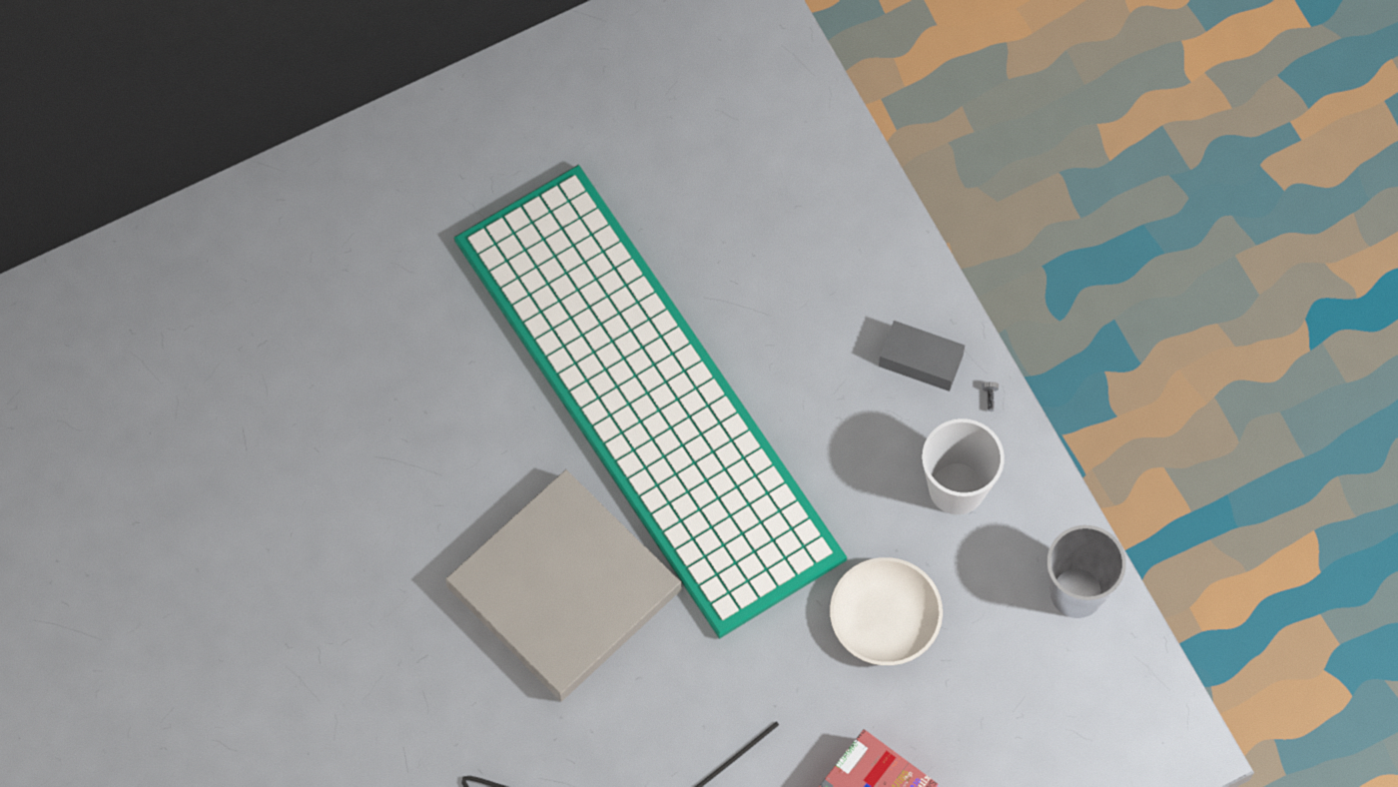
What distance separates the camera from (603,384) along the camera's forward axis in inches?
126.98

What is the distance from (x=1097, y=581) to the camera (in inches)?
125.08

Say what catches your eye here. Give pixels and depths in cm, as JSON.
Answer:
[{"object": "bolt", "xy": [991, 390], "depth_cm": 323.1}, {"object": "cup", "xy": [1083, 569], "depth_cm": 318.1}]

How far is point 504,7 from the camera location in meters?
3.298

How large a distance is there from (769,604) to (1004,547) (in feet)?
0.688

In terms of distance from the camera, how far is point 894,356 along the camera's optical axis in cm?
322.5

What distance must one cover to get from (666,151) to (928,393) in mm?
325

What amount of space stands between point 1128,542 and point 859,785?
91.8cm

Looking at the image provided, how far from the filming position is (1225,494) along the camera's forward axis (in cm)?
394.5

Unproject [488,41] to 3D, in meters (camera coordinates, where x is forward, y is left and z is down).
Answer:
(3.343, 0.189, -0.316)

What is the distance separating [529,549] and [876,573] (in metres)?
0.296

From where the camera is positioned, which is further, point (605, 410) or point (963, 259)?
point (963, 259)

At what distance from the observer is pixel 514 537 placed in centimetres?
316.9

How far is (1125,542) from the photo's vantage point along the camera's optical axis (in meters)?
3.927

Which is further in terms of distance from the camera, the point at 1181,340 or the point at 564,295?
the point at 1181,340

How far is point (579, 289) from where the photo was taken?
3259 mm

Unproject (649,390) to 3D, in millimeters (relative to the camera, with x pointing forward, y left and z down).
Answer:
(3225, 43, -3)
